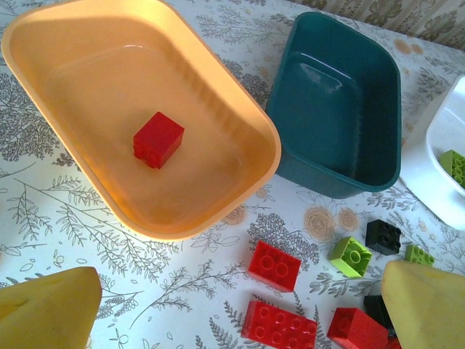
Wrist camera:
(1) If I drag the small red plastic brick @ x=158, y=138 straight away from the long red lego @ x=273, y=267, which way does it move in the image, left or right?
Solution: left
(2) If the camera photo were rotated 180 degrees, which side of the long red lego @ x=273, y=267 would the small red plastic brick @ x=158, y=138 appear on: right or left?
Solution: right
